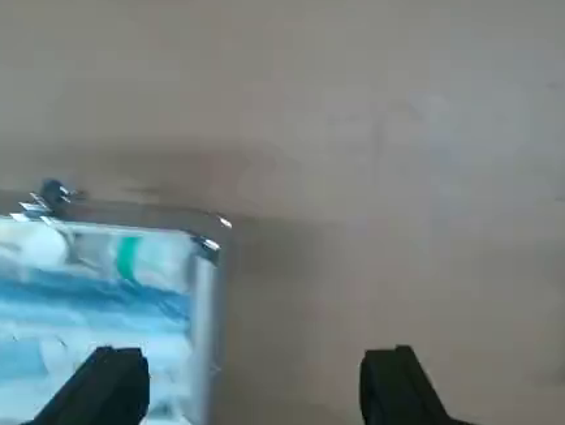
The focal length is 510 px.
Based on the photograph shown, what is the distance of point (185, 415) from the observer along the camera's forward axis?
0.373 metres

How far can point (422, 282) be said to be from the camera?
0.474m

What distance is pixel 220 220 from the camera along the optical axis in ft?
1.479

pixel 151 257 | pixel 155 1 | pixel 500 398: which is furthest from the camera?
pixel 500 398

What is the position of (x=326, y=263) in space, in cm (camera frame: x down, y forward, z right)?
(4.8, 47.1, 4.1)

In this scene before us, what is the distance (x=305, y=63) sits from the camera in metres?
0.446

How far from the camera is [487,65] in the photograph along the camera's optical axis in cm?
44.9

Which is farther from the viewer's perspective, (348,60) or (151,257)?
(348,60)

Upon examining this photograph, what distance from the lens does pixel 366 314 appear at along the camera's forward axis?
0.478 m

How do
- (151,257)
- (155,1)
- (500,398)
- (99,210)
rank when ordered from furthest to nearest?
(500,398) > (155,1) > (99,210) > (151,257)

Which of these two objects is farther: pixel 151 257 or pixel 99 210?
pixel 99 210

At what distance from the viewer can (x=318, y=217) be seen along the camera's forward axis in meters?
0.465

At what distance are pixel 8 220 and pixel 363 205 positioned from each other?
0.289m

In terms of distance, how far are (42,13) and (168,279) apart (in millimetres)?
267

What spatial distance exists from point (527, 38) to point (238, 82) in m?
0.264

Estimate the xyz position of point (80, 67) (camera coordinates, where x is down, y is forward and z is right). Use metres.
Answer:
(-0.129, 0.444, -0.179)

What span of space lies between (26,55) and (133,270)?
0.228 m

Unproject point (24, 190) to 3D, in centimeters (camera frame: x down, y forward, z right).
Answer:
(-2.0, 45.8, -23.5)

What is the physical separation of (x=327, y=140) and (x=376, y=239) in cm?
10.3

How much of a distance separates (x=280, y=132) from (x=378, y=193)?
0.346 feet

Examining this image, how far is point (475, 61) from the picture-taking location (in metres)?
0.448

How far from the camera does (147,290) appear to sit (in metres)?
0.372
